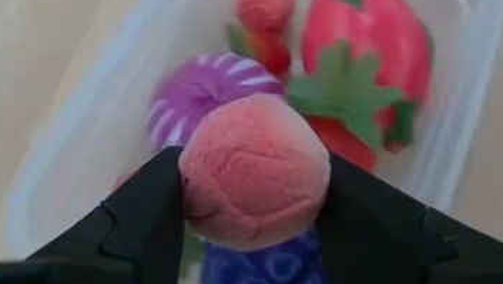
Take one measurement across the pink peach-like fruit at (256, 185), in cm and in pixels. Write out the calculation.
True span ≈ 3.0 cm
Endpoints: (242, 97), (267, 245)
Span in pixels = √((267 - 242)² + (245 - 97)²) = 150 px
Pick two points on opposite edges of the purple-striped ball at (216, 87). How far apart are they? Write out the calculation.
True span ≈ 4.6 cm
Endpoints: (149, 121), (260, 66)
Span in pixels = √((260 - 149)² + (121 - 66)²) = 124 px
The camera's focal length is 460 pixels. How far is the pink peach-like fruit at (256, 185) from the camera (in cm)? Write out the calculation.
Depth = focal length · true span / span in pixels = 460 · 3.0 / 150 = 9.2 cm
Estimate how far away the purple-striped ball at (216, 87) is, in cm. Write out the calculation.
Depth = focal length · true span / span in pixels = 460 · 4.6 / 124 = 17.1 cm
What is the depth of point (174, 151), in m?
0.103
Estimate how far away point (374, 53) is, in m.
0.156
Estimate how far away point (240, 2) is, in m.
0.206
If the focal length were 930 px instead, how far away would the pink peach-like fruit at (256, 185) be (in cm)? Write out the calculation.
Depth = focal length · true span / span in pixels = 930 · 3.0 / 150 = 18.6 cm
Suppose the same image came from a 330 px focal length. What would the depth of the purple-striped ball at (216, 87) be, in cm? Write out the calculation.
Depth = focal length · true span / span in pixels = 330 · 4.6 / 124 = 12.2 cm
